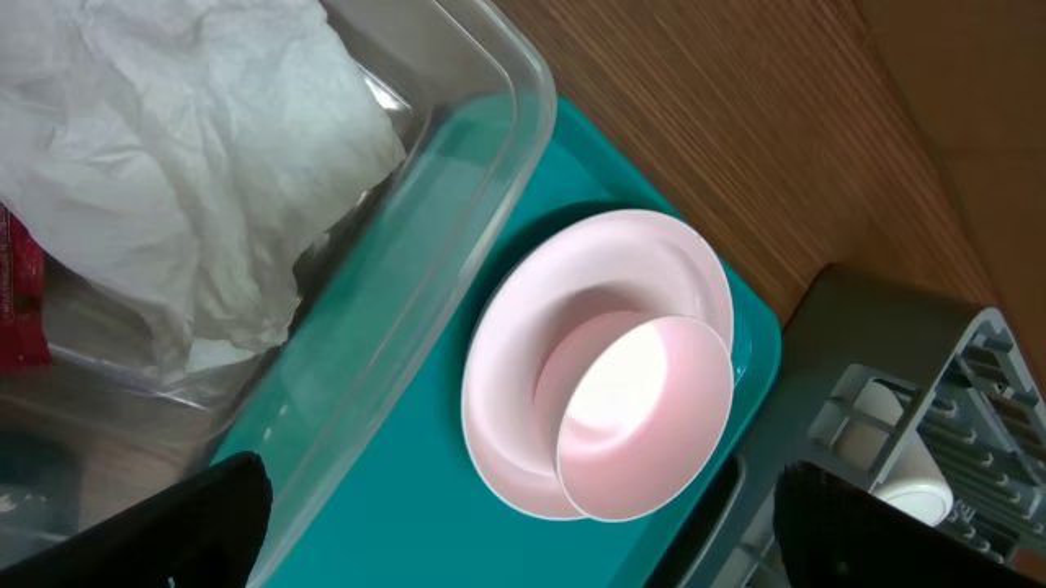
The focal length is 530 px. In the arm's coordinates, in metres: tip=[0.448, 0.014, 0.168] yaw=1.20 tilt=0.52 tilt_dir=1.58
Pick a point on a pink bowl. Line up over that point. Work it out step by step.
Pink bowl: pixel (633, 394)
Going straight down, the gripper lands at: (346, 282)
Offset right in the image ≈ 0.170 m
Offset up in the image ≈ -0.093 m
Image right, in the arm's axes = (cos(yaw), sin(yaw)) = (cos(1.20), sin(1.20)) = (0.362, 0.932)
Image up, in the arm's axes = (-sin(yaw), cos(yaw)) = (-0.932, 0.362)
Move = offset right × image right + offset up × image up = 0.170 × (0.362, 0.932) + (-0.093) × (-0.932, 0.362) = (0.148, 0.125) m
New position = tip + move = (0.448, 0.014) + (0.148, 0.125) = (0.596, 0.139) m
Length of the move = √(0.148² + 0.125²) = 0.194 m
Lined up before moving (within 0.02 m)? 0.194 ≥ 0.02, so no
